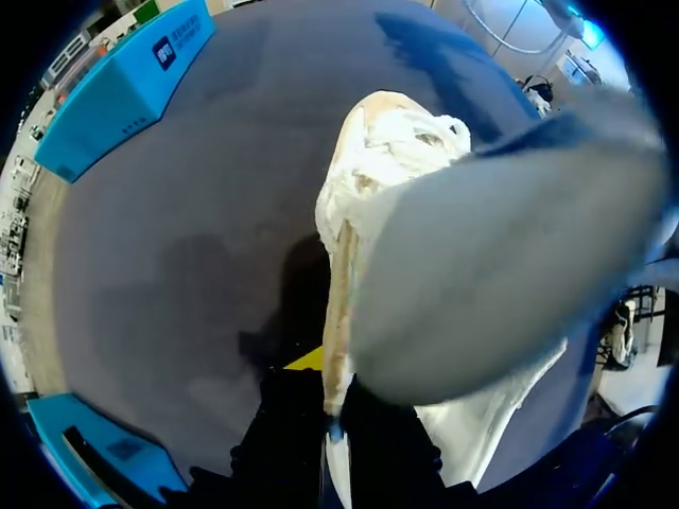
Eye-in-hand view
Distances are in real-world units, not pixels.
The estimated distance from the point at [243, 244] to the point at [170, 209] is 3.7 in.
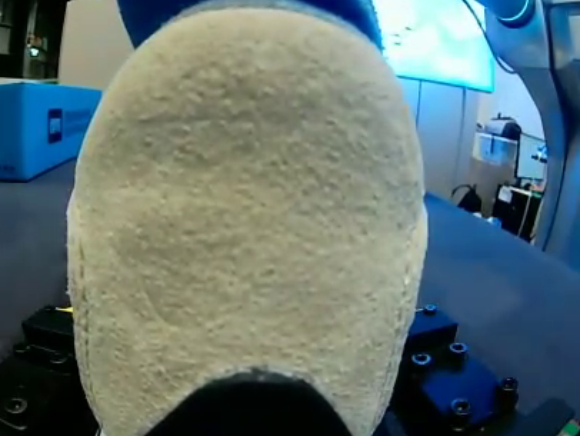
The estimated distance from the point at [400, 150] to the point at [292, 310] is 1.3 in.
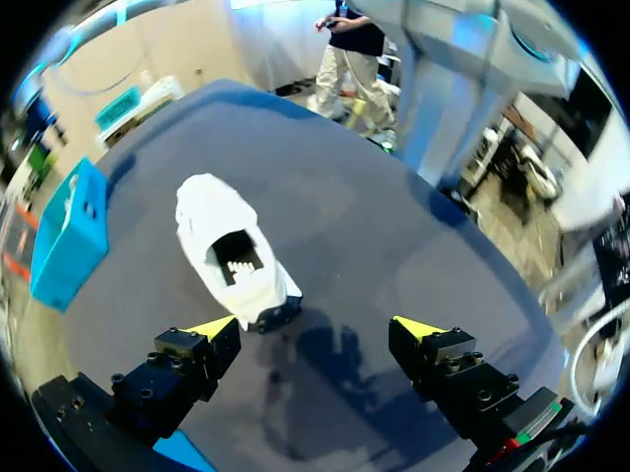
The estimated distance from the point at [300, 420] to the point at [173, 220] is 15.9 in.
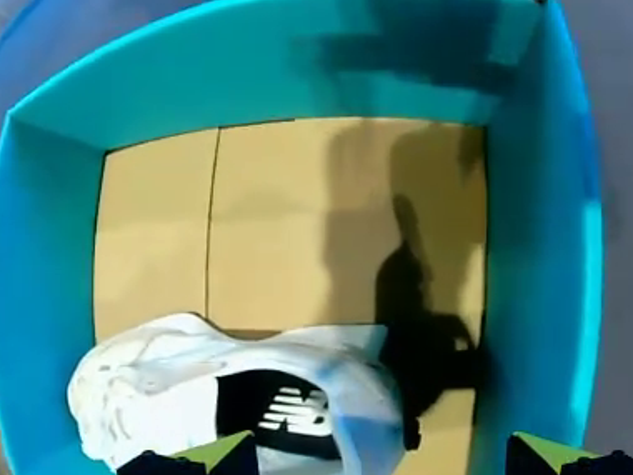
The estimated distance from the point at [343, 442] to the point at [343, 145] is 8.1 in.
